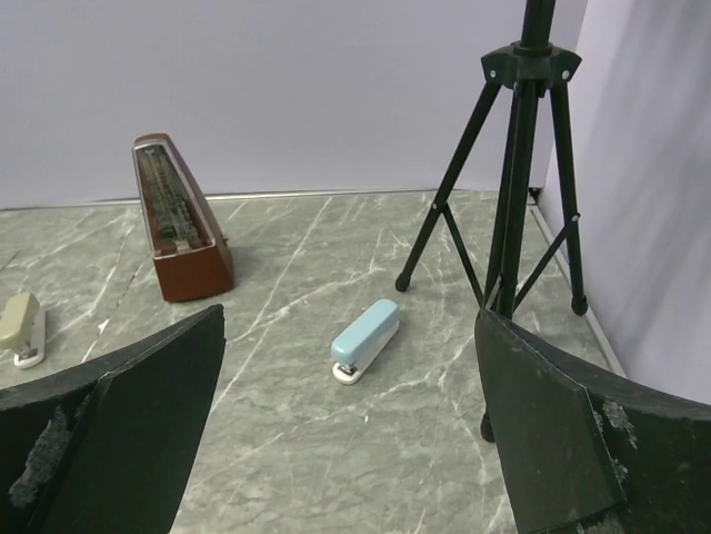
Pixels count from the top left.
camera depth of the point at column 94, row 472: 79 mm.
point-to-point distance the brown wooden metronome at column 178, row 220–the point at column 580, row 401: 541 mm.
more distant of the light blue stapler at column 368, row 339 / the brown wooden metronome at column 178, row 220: The brown wooden metronome.
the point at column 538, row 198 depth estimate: 772 mm.
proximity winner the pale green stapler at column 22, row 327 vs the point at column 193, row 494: The point at column 193, row 494.
